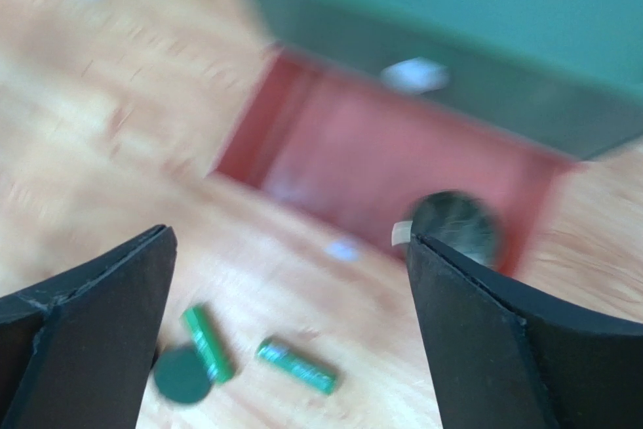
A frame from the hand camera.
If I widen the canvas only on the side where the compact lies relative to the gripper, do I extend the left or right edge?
left

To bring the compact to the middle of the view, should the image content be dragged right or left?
right

